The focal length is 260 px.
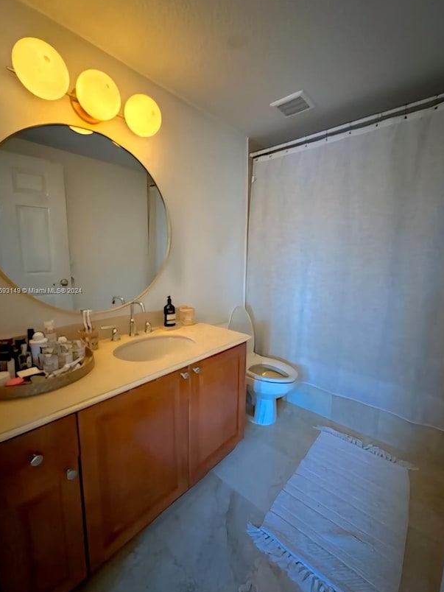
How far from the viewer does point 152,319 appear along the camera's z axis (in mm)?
1639

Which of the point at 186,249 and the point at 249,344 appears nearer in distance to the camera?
the point at 186,249

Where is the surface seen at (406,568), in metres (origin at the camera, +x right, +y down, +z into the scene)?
(0.77, 1.13, 1.11)

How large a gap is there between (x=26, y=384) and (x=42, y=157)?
0.98m

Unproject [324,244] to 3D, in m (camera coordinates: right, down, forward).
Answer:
(0.76, -0.39, 1.93)

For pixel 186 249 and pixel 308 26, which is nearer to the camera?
pixel 308 26

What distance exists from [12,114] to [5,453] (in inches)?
49.4

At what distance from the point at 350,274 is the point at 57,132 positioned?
6.17 ft

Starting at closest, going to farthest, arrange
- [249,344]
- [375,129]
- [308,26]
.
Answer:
[308,26], [375,129], [249,344]

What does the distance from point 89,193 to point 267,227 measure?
1.38 metres

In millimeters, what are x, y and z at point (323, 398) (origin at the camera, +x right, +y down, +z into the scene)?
(809, 815, 2094)

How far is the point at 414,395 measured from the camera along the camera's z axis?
65.9 inches

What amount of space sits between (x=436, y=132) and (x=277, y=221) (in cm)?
107

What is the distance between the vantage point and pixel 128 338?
1.45 meters

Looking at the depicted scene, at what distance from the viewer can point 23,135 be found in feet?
3.59

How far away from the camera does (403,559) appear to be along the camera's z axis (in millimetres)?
1138

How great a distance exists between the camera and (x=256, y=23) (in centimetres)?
112

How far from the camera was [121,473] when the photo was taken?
1008 mm

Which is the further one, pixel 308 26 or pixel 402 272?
pixel 402 272

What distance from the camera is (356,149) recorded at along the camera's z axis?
1728 mm

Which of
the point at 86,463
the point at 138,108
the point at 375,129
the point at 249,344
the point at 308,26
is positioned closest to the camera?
the point at 86,463

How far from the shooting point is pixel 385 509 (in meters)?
1.36

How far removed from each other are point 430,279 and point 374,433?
1.13 meters
